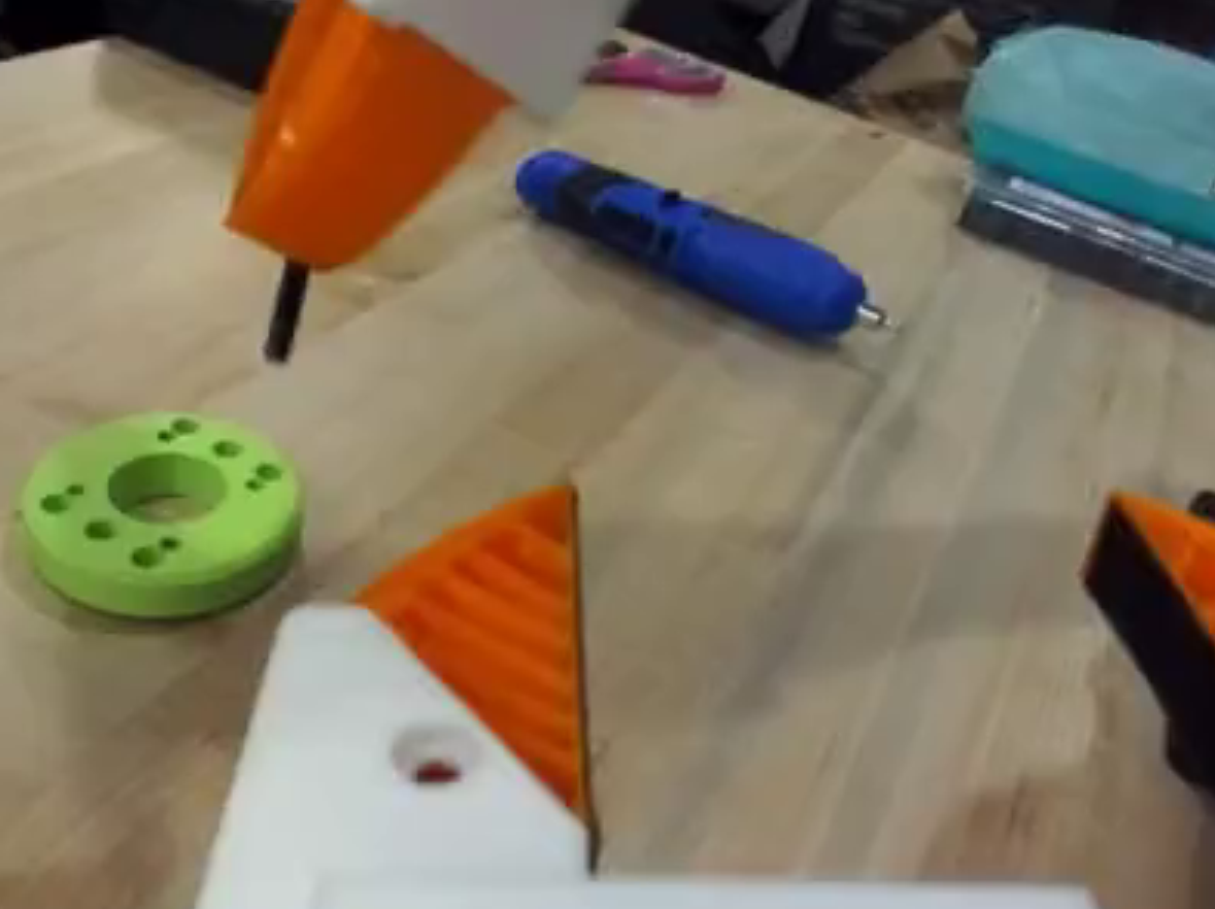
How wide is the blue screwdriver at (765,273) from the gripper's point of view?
~1.7 inches.
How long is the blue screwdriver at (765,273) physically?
~8.7 inches.
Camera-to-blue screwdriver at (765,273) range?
~22.8 inches.
